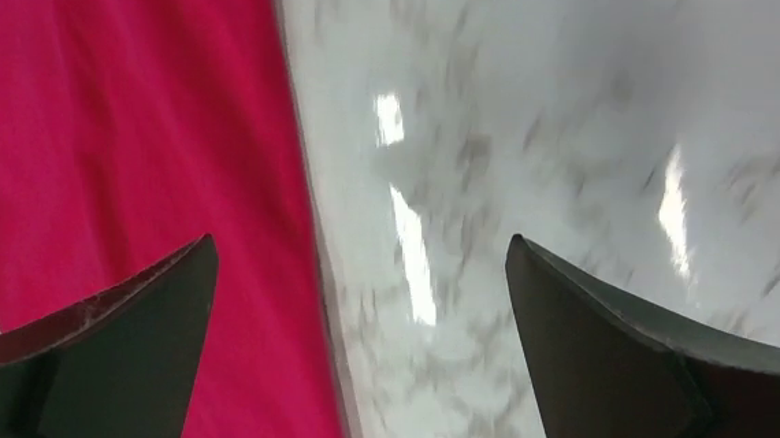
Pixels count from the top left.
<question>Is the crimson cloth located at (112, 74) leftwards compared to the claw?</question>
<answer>yes</answer>
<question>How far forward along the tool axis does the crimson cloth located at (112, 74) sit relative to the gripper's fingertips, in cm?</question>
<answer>9.8 centimetres</answer>
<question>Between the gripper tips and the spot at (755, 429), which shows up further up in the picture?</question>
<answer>the gripper tips</answer>
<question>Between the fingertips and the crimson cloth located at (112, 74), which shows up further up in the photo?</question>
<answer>the crimson cloth located at (112, 74)</answer>
